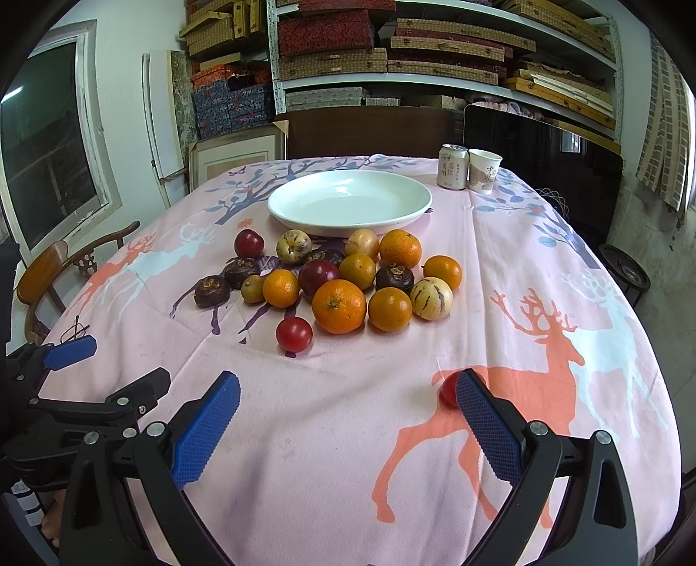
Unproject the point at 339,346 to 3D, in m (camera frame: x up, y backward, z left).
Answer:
(-0.041, -0.222, 0.008)

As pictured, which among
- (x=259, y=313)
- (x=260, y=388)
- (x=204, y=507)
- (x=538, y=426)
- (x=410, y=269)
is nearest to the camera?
(x=538, y=426)

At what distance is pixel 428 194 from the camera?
15.22 inches

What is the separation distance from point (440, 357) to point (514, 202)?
0.41 metres

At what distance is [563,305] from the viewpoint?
0.23 m

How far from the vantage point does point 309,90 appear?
106.9cm

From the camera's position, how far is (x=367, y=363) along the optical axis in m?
0.21

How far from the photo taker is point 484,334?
0.22 m

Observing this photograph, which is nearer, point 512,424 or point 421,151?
point 512,424

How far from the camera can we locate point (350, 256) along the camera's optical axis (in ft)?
0.87

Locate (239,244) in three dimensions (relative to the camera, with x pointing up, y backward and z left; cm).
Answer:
(6.7, -31.1, 13.8)

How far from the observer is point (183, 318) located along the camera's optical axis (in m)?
0.25

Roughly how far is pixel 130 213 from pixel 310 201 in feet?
4.08

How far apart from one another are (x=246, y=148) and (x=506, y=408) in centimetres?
151.6

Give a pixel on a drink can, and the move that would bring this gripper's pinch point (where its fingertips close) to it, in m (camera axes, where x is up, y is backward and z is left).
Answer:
(452,166), offset (0.297, -0.335, -0.205)

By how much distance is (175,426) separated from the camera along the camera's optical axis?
65 millimetres

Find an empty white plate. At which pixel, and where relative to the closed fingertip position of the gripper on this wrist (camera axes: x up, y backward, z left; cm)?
(350, 202), offset (19.7, -30.5, -0.1)

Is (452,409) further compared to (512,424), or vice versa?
(452,409)

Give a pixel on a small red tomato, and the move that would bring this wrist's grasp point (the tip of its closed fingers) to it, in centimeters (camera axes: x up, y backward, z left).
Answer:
[448, 388], offset (-2.7, -4.1, -6.7)

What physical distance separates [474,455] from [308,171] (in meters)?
0.65
